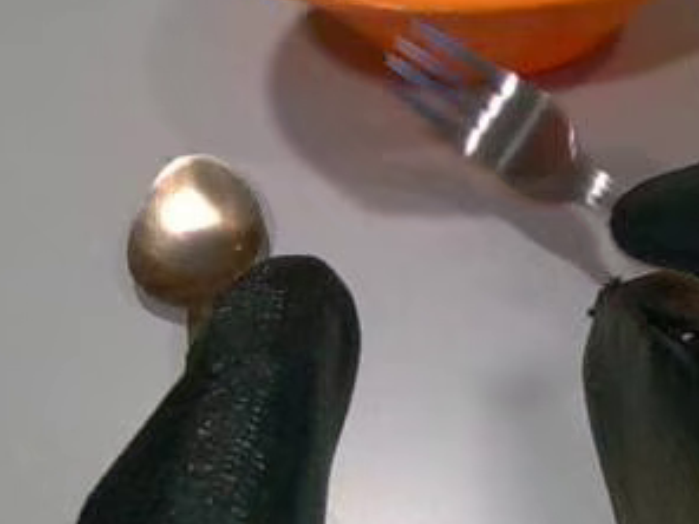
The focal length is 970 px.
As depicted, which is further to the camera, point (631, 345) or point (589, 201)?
point (589, 201)

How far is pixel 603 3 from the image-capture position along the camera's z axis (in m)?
0.27

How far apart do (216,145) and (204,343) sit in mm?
254

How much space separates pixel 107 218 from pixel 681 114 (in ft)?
0.61

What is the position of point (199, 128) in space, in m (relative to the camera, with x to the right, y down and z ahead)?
(-0.052, -0.047, 0.340)

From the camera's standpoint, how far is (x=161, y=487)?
0.07m

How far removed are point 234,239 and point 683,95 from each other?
0.15 meters

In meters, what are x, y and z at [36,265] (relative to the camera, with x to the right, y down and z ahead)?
(-0.094, 0.001, 0.296)

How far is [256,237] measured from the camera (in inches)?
11.11

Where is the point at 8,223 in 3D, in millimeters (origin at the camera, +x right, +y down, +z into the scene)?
(-109, -13, 314)

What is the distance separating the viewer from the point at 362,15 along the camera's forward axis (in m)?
0.28

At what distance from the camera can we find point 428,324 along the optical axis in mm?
253

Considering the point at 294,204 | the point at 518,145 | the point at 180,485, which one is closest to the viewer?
the point at 180,485

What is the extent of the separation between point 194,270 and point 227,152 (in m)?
0.07

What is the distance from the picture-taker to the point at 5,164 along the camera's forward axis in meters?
0.34

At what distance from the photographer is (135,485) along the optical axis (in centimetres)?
6.6

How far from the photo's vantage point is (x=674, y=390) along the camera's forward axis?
0.07 meters

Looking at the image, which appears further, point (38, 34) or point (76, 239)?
point (38, 34)

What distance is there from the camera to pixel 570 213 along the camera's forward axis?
10.90 inches

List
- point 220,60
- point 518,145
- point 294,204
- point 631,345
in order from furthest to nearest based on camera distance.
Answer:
1. point 220,60
2. point 294,204
3. point 518,145
4. point 631,345

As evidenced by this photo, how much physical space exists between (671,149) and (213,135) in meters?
0.15

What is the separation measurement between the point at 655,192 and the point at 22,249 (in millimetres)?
190

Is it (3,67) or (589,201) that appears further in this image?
(3,67)
